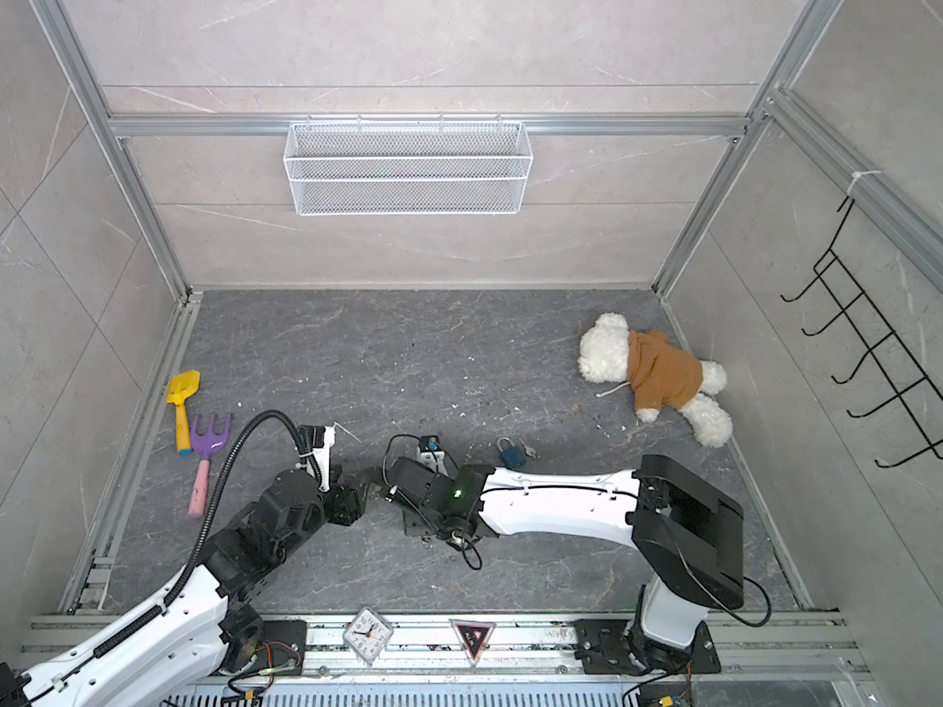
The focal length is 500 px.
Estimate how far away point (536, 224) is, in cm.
113.2
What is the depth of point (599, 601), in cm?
79.7
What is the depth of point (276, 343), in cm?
112.8
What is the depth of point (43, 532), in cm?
79.5
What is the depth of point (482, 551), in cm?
84.4
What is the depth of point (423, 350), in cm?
111.7
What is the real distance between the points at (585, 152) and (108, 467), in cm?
112.5
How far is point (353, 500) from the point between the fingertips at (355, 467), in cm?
9.2
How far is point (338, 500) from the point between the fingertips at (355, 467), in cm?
10.6
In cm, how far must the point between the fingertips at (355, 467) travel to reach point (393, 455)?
15.6
